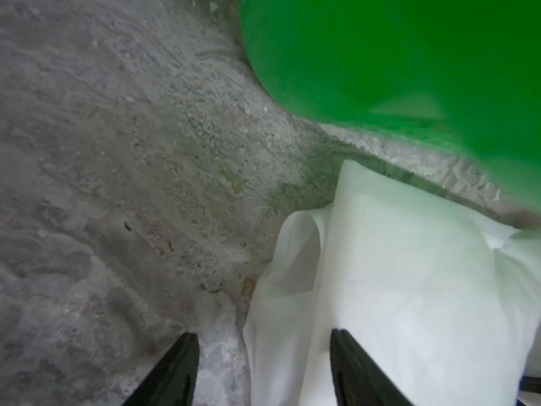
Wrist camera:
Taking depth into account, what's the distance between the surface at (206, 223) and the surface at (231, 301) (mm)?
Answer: They're about 37 millimeters apart.
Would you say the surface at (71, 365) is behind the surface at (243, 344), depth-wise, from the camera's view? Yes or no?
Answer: No
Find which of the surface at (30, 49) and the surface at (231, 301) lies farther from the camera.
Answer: The farther one is the surface at (231, 301).
